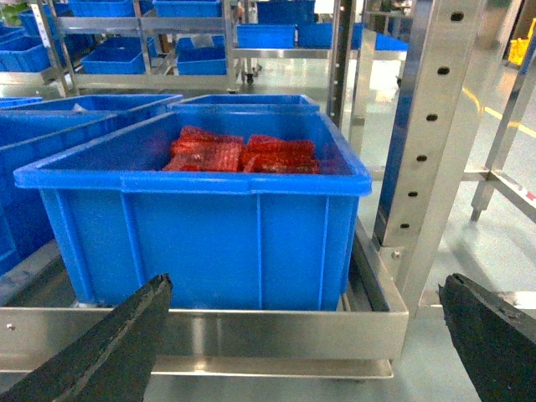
how much to nudge the hand left or right for the rail seen at x=276, y=332
A rough figure will do. Say it as you would aloud.
left by one centimetre
Relative to the claw's center line in the wrist camera, how far up or down is the rail seen at x=276, y=332? A rough figure will do. Say it as you would aloud.
down by twenty-three centimetres
Project the fingertip-to-rail seen at x=276, y=332 vector onto the approach axis: how long is it? A rough figure will do. Say it as you would aloud.
seventeen centimetres
